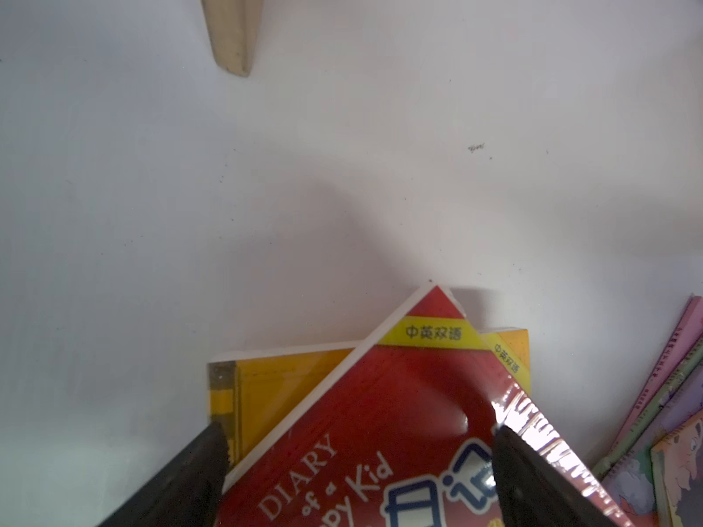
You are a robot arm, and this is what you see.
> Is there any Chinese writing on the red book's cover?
Yes, there are Chinese characters on its cover.
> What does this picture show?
It shows a red book lying on top of a yellow one on a white surface, with dark gripper fingers at the bottom edge and more colorful books at the right.
> What's the depth to the spot at <407, 204>? In cm, please.
Around 15.5 cm.
> Which is closer to where the photo was taken from, the spot at <197, 418> or the spot at <237, 477>?
The spot at <237, 477>.
> Is it the case that the yellow book at <279, 388> is closer to the camera than the spot at <626, 88>?
Yes.
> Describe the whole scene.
A gripper's two dark fingers reach in from the bottom over a glossy red Diary of a Wimpy Kid book that rests at an angle on a yellow book. Several thin, colorful books or booklets are partly visible at the lower right. The surface is white, and a tan object with a rounded end pokes in at the top.
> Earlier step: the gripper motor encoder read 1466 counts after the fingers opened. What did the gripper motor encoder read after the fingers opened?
It read 1466 counts.
